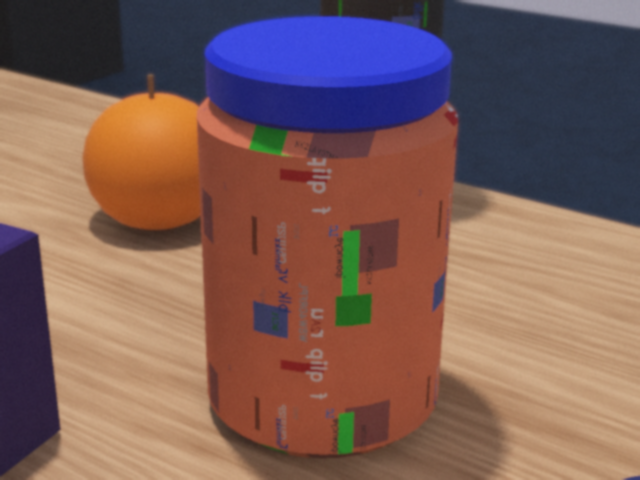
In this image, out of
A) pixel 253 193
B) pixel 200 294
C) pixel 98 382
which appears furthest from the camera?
pixel 200 294

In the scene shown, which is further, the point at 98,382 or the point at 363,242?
the point at 98,382

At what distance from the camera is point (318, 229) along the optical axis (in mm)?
273

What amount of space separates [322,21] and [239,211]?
71 millimetres

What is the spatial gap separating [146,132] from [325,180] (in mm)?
176

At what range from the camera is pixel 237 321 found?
0.296 meters

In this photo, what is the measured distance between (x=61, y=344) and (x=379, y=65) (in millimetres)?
168

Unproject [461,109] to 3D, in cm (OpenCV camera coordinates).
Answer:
(49.1, -45.3, 359.6)

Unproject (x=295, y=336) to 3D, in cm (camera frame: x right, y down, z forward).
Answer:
(-0.7, 2.7, 28.8)

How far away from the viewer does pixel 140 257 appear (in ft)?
1.421

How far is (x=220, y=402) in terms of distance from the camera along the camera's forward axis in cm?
31.7

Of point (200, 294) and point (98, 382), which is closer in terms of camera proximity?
point (98, 382)

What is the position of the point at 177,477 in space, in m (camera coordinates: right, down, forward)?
(-0.042, 0.069, 0.303)

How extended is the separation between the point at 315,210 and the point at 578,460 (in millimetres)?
116

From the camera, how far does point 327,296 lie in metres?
0.281

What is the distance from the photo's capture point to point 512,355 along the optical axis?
36.7cm

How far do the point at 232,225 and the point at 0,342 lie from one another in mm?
73

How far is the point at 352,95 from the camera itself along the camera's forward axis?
26.1 cm

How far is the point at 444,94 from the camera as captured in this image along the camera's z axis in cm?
28.2

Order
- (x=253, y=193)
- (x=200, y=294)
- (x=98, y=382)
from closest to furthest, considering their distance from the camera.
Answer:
1. (x=253, y=193)
2. (x=98, y=382)
3. (x=200, y=294)

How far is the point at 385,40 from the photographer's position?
294 mm

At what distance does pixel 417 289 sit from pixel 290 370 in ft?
0.140
